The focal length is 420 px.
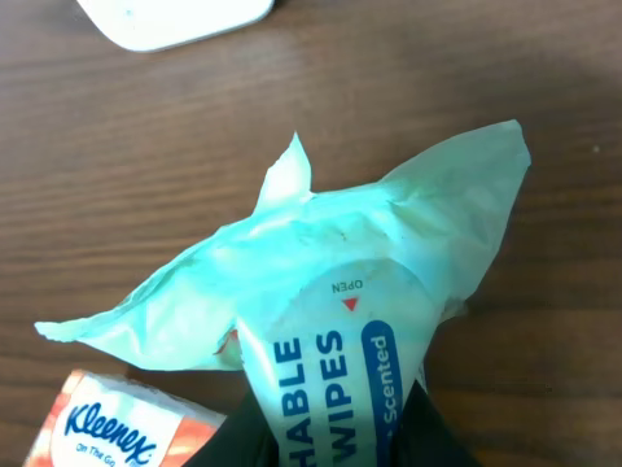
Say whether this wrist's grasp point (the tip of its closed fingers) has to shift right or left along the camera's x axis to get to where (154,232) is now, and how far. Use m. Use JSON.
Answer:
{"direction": "left", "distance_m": 0.064}

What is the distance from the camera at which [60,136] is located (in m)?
0.21

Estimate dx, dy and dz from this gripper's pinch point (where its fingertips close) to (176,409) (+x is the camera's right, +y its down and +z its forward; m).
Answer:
(-0.040, 0.016, 0.025)

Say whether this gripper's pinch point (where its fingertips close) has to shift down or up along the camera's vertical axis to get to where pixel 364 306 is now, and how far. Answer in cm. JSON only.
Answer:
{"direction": "up", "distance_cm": 2.1}

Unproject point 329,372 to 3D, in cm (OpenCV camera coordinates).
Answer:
(0.3, 2.3, 6.9)

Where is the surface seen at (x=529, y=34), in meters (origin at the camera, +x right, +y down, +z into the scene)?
(0.084, -0.076, 0.157)

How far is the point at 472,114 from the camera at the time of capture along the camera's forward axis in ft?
0.50

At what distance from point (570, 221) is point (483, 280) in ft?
0.11

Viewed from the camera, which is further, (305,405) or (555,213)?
(555,213)

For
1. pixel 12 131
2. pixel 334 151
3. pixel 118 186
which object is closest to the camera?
pixel 334 151

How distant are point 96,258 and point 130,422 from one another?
77 millimetres

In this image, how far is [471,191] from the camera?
0.10 m

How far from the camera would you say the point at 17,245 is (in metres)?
0.19

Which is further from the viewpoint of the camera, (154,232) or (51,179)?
(51,179)

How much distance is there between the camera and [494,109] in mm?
149

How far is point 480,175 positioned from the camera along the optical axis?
0.335ft

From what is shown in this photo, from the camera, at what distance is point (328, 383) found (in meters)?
0.07

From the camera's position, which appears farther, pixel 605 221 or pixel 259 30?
pixel 259 30

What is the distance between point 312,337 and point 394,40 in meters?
0.15

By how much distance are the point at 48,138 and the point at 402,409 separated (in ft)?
0.71

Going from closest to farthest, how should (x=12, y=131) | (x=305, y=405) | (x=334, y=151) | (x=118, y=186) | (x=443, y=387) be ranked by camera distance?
(x=305, y=405) < (x=443, y=387) < (x=334, y=151) < (x=118, y=186) < (x=12, y=131)

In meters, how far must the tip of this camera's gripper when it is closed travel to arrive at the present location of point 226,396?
0.06

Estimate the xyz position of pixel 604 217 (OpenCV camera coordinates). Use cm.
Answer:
(9.1, -0.5, 12.6)

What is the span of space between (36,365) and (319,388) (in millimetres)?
144

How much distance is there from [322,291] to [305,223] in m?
0.02

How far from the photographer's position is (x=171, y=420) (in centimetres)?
11.7

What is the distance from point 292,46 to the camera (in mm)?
188
